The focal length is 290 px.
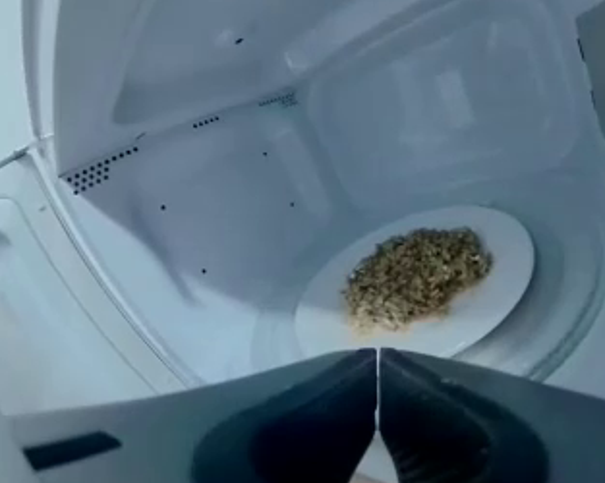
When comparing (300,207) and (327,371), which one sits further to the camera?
(300,207)

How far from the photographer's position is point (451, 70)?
20.2 centimetres

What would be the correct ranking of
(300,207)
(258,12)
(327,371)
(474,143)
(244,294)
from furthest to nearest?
1. (300,207)
2. (244,294)
3. (474,143)
4. (258,12)
5. (327,371)

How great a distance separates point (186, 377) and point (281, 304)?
0.100 meters

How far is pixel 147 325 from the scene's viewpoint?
0.220 m

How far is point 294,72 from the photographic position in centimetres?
26.3

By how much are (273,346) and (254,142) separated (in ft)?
0.653

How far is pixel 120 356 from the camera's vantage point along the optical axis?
0.210 metres

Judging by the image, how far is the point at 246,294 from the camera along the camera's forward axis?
0.910 ft

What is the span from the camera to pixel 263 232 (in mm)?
305

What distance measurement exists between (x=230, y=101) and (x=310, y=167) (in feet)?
0.409

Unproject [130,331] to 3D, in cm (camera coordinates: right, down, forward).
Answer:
(-13.1, 6.8, 21.4)

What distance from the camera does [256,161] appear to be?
303mm

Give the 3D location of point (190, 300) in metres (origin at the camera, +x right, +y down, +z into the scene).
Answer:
(-0.092, 0.048, 0.242)

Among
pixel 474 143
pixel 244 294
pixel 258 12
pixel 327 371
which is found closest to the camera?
pixel 327 371

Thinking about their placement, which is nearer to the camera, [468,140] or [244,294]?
[468,140]

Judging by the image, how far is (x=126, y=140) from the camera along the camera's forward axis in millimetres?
206

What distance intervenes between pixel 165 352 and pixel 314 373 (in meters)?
0.185

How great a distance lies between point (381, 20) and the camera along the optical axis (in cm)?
19.8

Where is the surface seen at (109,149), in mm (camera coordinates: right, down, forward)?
(-143, -62, 199)

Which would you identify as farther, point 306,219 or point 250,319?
point 306,219

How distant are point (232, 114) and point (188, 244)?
0.428 ft

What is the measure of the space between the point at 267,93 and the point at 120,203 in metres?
0.172
